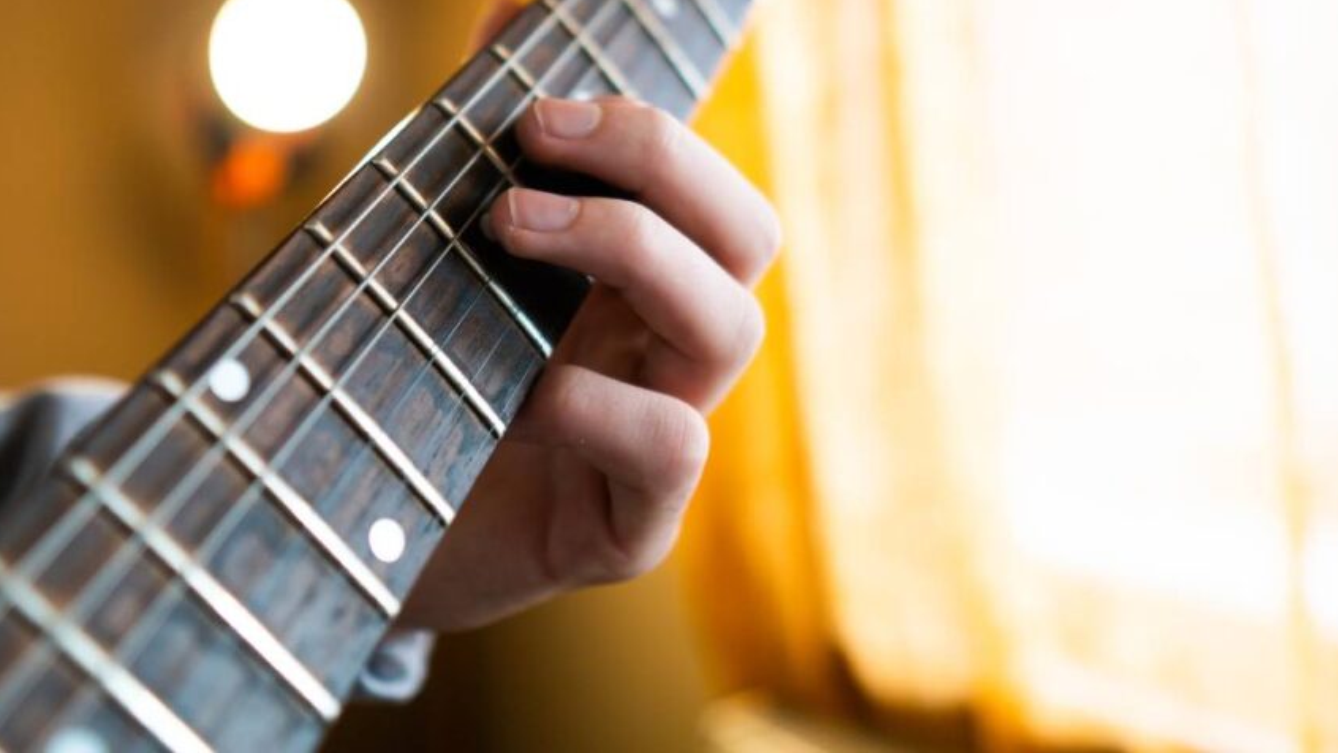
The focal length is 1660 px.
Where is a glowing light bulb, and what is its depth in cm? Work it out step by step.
Location: (287, 52)
Endpoints: (215, 86), (359, 18)
Size in the image = sqrt((359 - 215)**2 + (86 - 18)**2) = 159 px
Actual size ~ 9.7 cm
Distance = focal length * actual size / size in the image = 1660 * 9.7 / 159 = 101.3 cm
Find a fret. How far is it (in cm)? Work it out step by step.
Location: (211, 592)
Endpoints: (71, 459), (337, 714)
Size in the image = sqrt((337 - 71)**2 + (714 - 459)**2) = 368 px
Actual size ~ 5.3 cm
Distance = focal length * actual size / size in the image = 1660 * 5.3 / 368 = 23.9 cm
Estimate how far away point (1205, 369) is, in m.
0.509
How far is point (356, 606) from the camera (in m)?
0.249
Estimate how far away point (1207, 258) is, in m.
0.506
